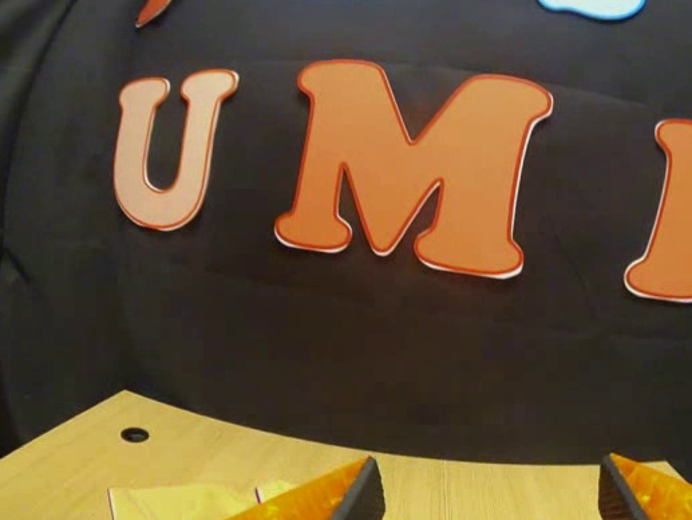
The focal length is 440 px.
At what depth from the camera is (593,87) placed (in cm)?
48.5

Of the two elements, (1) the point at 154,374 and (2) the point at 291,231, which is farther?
(1) the point at 154,374

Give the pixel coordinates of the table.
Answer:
(54, 492)

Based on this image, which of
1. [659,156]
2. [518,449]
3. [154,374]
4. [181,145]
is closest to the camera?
[659,156]

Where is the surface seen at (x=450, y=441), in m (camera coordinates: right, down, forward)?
(0.151, 0.331, 0.622)

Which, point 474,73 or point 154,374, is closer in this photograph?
point 474,73

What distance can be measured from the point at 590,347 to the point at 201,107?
753 millimetres

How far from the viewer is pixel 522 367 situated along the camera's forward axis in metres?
0.568

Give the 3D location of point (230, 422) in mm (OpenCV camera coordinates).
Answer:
(-233, 328, 734)

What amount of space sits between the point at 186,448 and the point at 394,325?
425 millimetres

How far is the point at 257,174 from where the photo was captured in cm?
63.7

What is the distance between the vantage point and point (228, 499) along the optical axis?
19.33 inches

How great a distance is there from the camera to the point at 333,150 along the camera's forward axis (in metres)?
0.591

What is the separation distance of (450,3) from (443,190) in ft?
1.112

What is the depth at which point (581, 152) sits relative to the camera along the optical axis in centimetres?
50.0

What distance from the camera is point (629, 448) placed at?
1.750 ft

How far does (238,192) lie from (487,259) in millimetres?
389

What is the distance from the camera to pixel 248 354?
69.0cm
